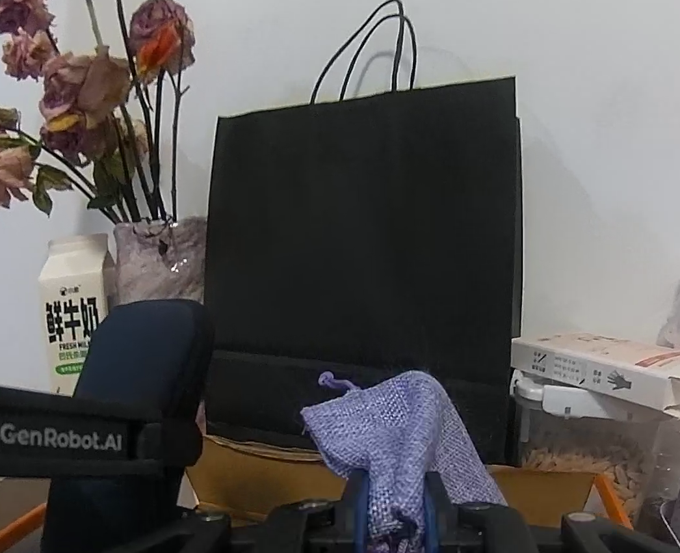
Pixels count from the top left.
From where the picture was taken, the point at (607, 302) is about 14.4 inches away.
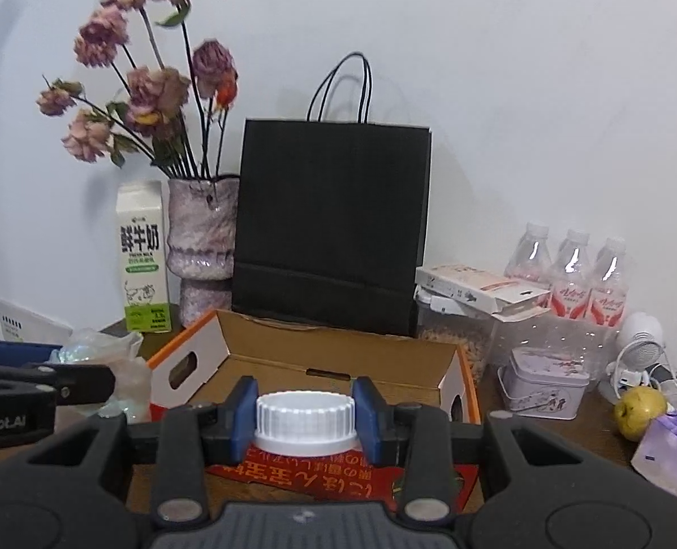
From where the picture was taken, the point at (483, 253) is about 23.0 inches away.
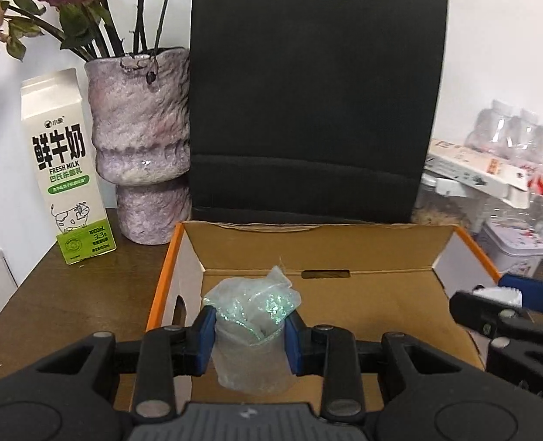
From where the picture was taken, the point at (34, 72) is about 15.1 inches away.
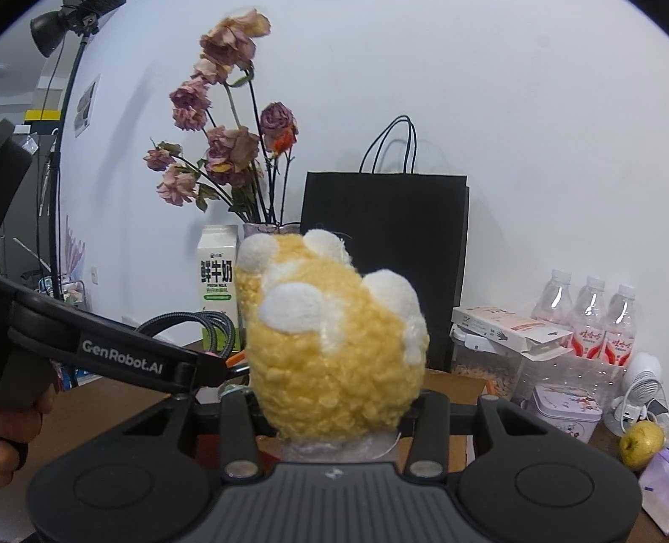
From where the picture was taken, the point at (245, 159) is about 17.6 inches away.
